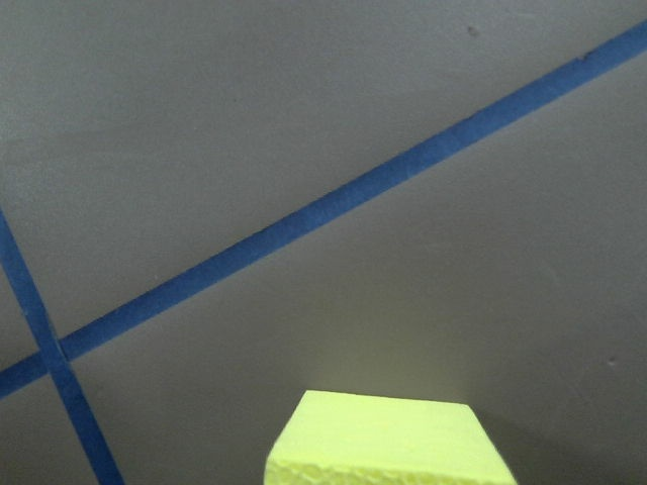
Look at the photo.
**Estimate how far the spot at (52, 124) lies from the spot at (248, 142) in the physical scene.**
Best guess: 84 mm.

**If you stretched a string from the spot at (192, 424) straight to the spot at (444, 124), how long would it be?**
I get 150 mm.

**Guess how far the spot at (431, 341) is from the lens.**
Looks like 173 mm.

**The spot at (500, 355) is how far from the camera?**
Close to 170 mm.

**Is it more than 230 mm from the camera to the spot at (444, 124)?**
Nope.

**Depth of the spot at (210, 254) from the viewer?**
Roughly 184 mm from the viewpoint.

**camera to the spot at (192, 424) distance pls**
The camera is 182 mm from the spot at (192, 424).

